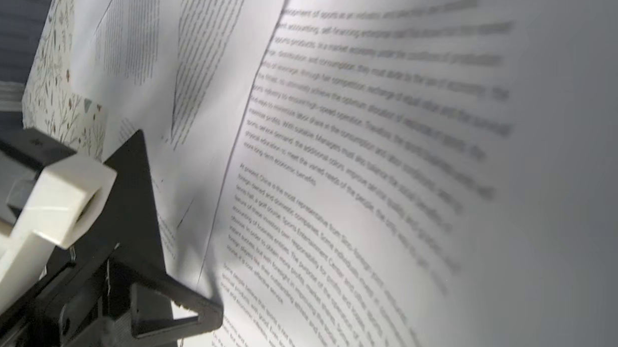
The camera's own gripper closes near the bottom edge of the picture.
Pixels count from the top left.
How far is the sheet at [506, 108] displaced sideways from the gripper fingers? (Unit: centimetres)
7.6 to the right

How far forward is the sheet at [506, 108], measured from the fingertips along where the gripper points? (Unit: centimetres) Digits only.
3.6

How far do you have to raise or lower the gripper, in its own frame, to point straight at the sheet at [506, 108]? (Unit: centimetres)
5.0 up

